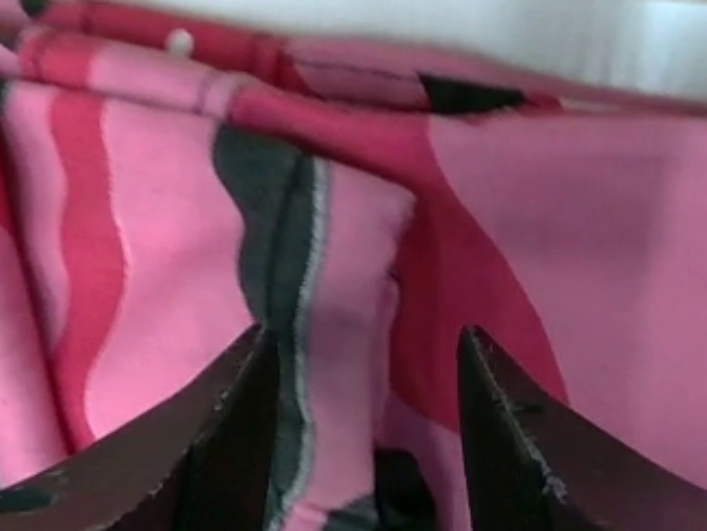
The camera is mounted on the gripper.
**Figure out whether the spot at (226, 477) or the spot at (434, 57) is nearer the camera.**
The spot at (226, 477), by the look of it.

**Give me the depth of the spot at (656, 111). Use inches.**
About 5.9 inches.

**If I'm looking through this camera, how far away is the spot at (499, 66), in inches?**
It's 7.0 inches away.

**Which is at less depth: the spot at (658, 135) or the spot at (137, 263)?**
The spot at (658, 135), by the look of it.

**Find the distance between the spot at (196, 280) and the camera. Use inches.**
The spot at (196, 280) sits about 6.8 inches away.

